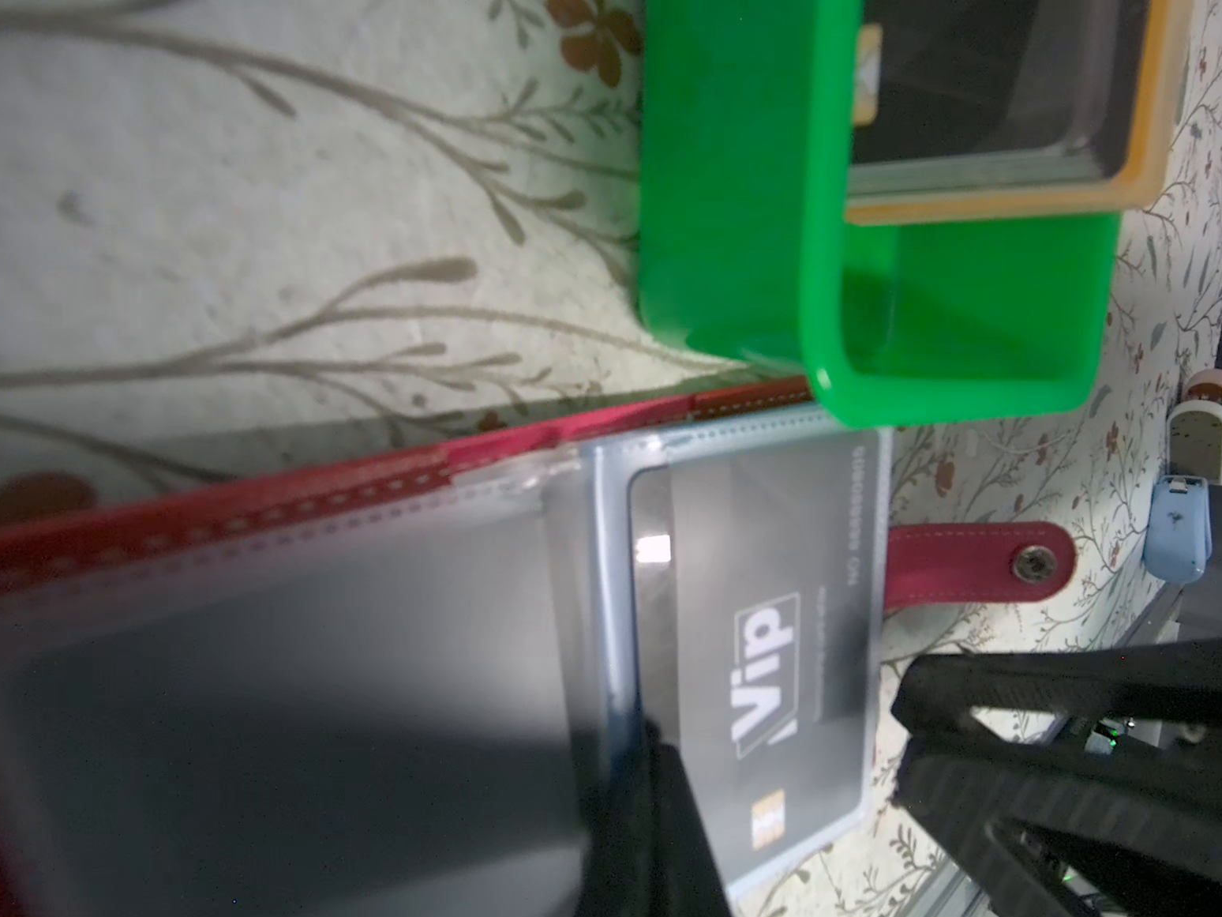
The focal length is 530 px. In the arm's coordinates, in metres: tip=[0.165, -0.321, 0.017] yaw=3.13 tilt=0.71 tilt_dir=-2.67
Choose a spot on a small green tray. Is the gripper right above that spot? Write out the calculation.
Small green tray: pixel (929, 321)
Where the gripper would land: (622, 762)
Offset right in the picture ≈ 0.078 m
Offset up in the picture ≈ 0.079 m
Picture right, in the arm's axes = (cos(yaw), sin(yaw)) = (cos(3.13), sin(3.13)) = (-1.000, 0.012)
Picture up, in the arm's axes = (-sin(yaw), cos(yaw)) = (-0.012, -1.000)
Move = offset right × picture right + offset up × picture up = 0.078 × (-1.000, 0.012) + 0.079 × (-0.012, -1.000) = (-0.079, -0.078) m
Target = tip + move = (0.165, -0.321) + (-0.079, -0.078) = (0.086, -0.399) m
Length of the move = √((-0.079)² + (-0.078)²) = 0.111 m
Lined up (within 0.02 m)? 0.111 ≥ 0.02, so no
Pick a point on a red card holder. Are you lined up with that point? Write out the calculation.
Red card holder: pixel (987, 561)
Where the gripper would land: (622, 762)
Offset right in the picture ≈ 0.102 m
Offset up in the picture ≈ 0.022 m
Picture right, in the arm's axes = (cos(yaw), sin(yaw)) = (cos(3.13), sin(3.13)) = (-1.000, 0.012)
Picture up, in the arm's axes = (-sin(yaw), cos(yaw)) = (-0.012, -1.000)
Move = offset right × picture right + offset up × picture up = 0.102 × (-1.000, 0.012) + 0.022 × (-0.012, -1.000) = (-0.102, -0.021) m
Target = tip + move = (0.165, -0.321) + (-0.102, -0.021) = (0.063, -0.342) m
Length of the move = √((-0.102)² + (-0.021)²) = 0.104 m
Lined up (within 0.02 m)? 0.104 ≥ 0.02, so no
